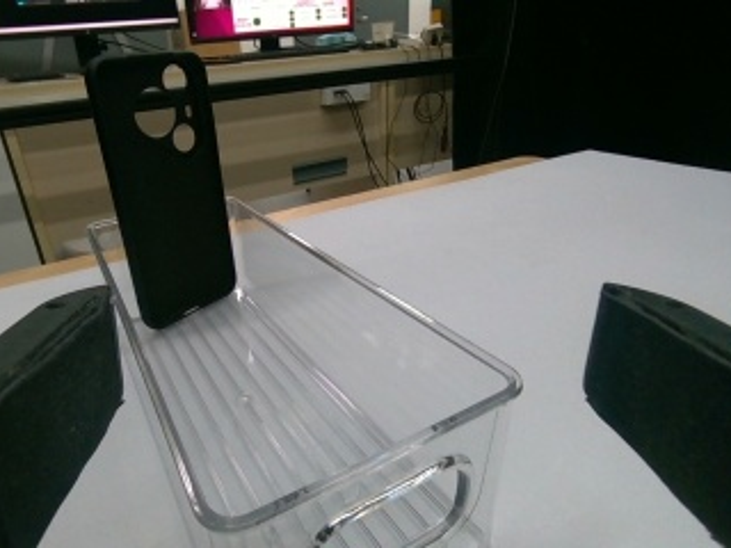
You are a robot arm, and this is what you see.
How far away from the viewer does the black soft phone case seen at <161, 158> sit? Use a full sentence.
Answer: The black soft phone case seen at <161, 158> is at a depth of 30.2 centimetres.
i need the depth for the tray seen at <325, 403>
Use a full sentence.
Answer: The range from the camera to the tray seen at <325, 403> is 25.4 centimetres.
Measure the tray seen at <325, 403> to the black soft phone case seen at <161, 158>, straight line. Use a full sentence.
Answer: The tray seen at <325, 403> and the black soft phone case seen at <161, 158> sit about 17.5 centimetres from each other.
